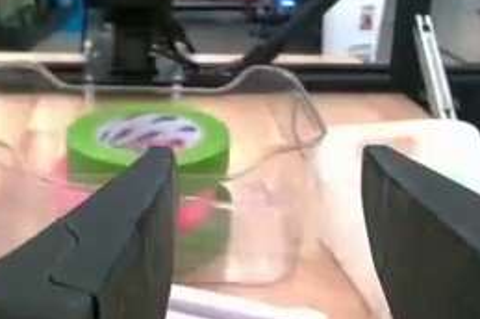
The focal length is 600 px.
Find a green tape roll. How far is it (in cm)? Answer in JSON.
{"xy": [113, 132], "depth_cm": 46.9}
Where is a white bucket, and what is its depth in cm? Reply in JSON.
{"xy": [353, 21], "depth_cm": 397.8}
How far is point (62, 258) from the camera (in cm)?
6.6
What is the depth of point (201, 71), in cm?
78.2
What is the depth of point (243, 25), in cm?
498.3
